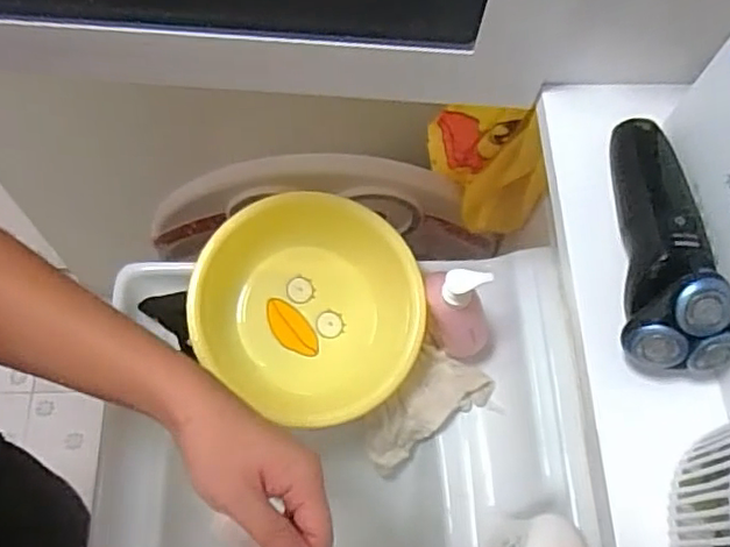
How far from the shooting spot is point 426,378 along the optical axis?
713 mm

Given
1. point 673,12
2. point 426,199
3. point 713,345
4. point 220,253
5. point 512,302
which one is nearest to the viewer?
point 713,345

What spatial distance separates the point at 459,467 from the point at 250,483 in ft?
1.219

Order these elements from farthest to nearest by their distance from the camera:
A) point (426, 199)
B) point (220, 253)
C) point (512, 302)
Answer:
point (426, 199), point (512, 302), point (220, 253)

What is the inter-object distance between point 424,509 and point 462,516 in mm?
52

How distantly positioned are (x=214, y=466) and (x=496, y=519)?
15.00 inches

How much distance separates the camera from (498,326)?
74.1 centimetres

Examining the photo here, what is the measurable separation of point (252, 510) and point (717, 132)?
1.103 ft

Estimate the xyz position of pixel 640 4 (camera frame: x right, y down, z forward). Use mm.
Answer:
(158, -155, 396)

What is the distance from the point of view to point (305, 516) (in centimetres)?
39.8

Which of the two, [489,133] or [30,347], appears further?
[489,133]

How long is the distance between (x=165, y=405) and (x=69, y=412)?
43.77 inches

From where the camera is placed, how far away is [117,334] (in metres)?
0.419

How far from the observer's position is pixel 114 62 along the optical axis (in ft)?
1.434

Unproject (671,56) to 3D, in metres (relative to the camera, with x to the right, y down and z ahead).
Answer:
(0.192, -0.136, 0.433)

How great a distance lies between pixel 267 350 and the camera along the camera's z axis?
0.706 meters

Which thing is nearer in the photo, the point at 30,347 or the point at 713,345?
the point at 713,345

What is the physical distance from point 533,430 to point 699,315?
0.386 metres

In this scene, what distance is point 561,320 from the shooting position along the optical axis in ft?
2.334

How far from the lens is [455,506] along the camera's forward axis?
0.702 m

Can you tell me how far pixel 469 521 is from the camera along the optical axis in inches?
27.13

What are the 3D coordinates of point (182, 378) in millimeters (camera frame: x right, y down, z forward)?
(-117, 68, 422)

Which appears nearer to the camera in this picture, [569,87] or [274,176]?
[569,87]
